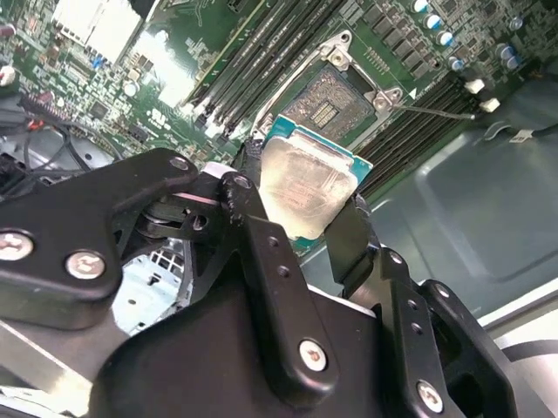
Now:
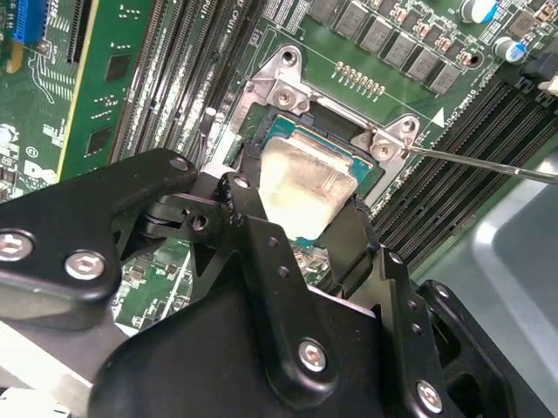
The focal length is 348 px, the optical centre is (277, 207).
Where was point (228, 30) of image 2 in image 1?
[318, 13]
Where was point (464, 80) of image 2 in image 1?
[429, 75]
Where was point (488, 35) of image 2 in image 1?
[446, 53]
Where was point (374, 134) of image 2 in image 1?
[377, 93]
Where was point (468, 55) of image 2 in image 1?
[435, 61]
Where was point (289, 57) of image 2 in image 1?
[344, 37]
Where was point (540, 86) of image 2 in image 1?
[464, 85]
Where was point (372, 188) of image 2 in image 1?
[368, 127]
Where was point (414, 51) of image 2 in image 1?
[409, 51]
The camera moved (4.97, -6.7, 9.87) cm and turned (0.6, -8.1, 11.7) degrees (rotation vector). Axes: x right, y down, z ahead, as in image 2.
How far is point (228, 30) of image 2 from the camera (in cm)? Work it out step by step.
Same point in image 1: (318, 13)
Lens distortion: small
With the camera's turn undone = (318, 13) rotated by (-0.6, 8.1, -11.7) degrees = (327, 5)
Disparity in x = 327 - 228 = 99 px
Pixels from centre = 327 - 277 = 50 px
Depth = (focal length * move right - pixels from centre * move ahead) / disparity = (348 * 4.97 - 50 * 9.87) / 99 = (1729.56 - 493.5) / 99 = 1236.06 / 99 = 12.5 cm
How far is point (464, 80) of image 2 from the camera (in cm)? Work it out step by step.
Same point in image 1: (429, 75)
Lens distortion: small
With the camera's turn undone = (429, 75) rotated by (-0.6, 8.1, -11.7) degrees = (458, 35)
Disparity in y = 35 - 80 = -45 px
Pixels from centre = 35 - 207 = -172 px
Depth = (focal length * move down - pixels from centre * move ahead) / disparity = (348 * (-6.7) - (-172) * 9.87) / (-45) = (-2331.6 - (-1697.64)) / (-45) = -633.96 / (-45) = 14.1 cm
